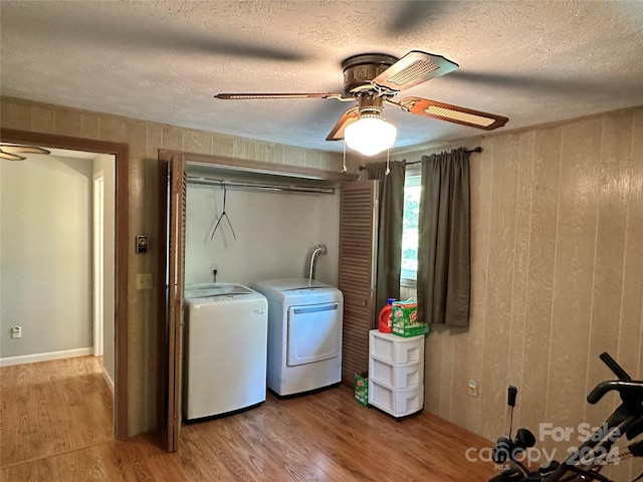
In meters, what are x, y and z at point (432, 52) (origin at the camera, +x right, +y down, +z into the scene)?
(0.45, -0.76, 1.65)

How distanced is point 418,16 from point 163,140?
89.4 inches

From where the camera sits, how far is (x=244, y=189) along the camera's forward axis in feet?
13.6

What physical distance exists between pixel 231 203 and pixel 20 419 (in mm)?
2480

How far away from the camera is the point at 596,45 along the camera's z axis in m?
1.52

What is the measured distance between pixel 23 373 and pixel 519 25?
511 centimetres

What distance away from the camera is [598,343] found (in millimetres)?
2471

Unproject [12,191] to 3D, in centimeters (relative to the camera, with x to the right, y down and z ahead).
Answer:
(-325, -52, 430)

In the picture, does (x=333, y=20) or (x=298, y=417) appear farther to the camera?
(x=298, y=417)

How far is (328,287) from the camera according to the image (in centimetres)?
402

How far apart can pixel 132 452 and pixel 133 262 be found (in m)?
1.31

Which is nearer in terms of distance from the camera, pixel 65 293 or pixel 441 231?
pixel 441 231

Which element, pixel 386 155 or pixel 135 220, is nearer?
pixel 135 220

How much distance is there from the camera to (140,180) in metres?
2.97

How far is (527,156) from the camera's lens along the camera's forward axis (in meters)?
2.82

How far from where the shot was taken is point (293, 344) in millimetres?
3705

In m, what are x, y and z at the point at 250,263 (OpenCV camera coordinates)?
(-0.74, 0.24, 4.26)

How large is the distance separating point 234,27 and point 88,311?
14.4ft

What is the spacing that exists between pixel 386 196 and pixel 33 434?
11.1ft

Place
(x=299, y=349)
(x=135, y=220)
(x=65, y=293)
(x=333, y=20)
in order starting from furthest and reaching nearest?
(x=65, y=293) → (x=299, y=349) → (x=135, y=220) → (x=333, y=20)

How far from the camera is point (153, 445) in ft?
9.53

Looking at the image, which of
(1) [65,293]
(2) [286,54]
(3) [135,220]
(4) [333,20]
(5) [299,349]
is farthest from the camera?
(1) [65,293]

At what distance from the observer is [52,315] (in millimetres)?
4543
